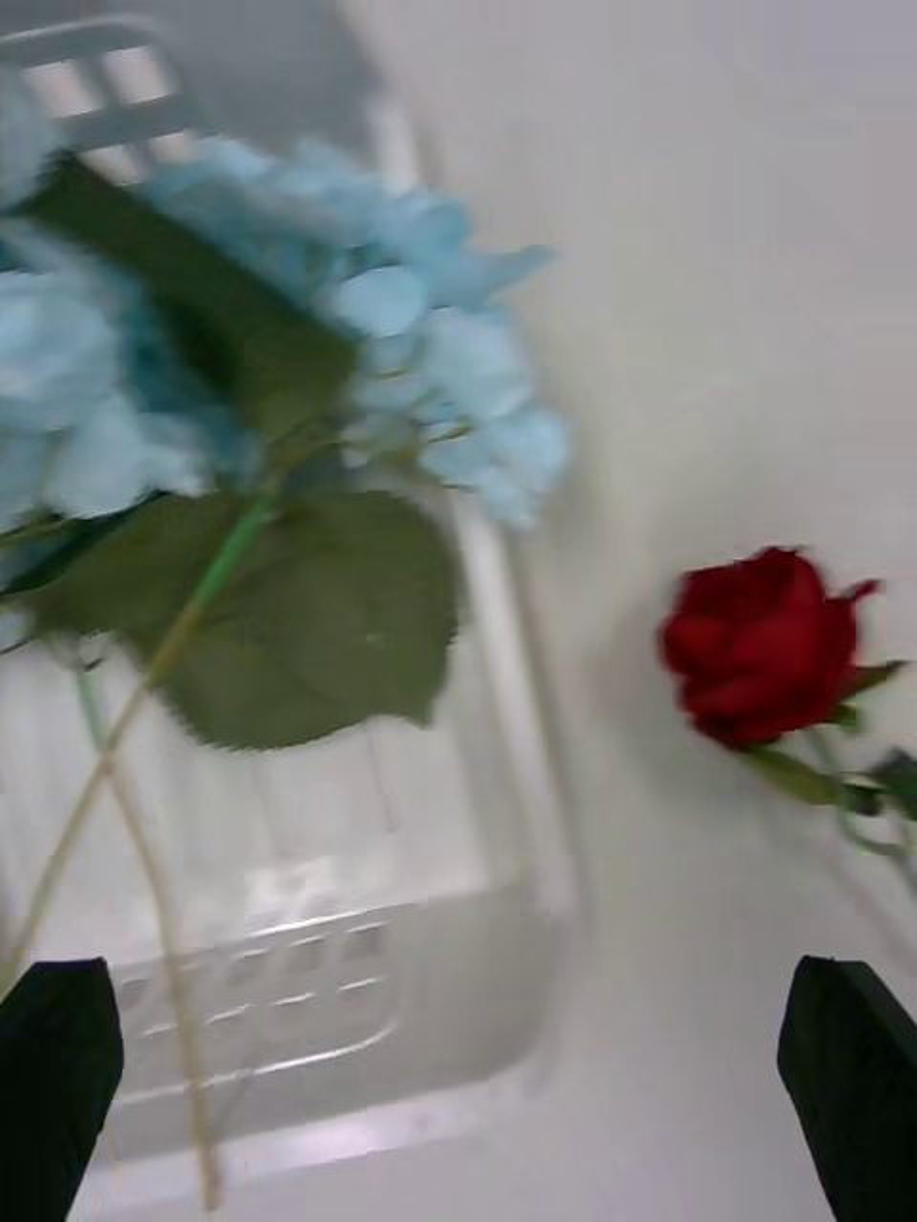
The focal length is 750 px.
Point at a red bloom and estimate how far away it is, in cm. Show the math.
Position in the image: (763, 646)
Edges: (723, 741), (796, 553)
Size in pixels = sqrt((796 - 723)^2 + (741 - 553)^2) = 202 px
Physical size: about 8.0 cm
Depth = focal length * physical size / size in pixels = 750 * 8.0 / 202 = 29.7 cm
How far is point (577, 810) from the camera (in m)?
0.340
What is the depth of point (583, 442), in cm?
33.0
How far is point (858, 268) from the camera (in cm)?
32.7
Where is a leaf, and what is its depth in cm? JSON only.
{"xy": [329, 613], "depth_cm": 31.1}
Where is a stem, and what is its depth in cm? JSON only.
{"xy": [190, 1054], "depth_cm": 27.2}
